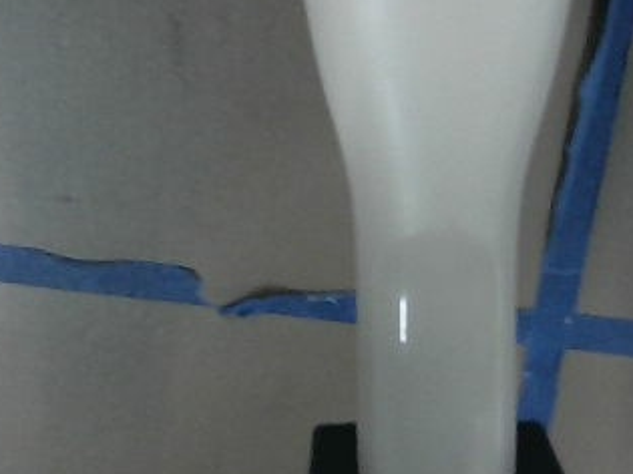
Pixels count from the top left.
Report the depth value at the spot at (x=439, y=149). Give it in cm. 13.4
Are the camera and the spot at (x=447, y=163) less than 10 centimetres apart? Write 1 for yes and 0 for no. 0
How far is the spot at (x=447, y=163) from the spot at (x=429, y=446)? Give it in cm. 4.2
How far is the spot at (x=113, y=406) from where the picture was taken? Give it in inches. 9.4
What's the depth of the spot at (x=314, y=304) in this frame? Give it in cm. 22.2
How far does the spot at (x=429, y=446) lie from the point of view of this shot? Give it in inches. 5.5
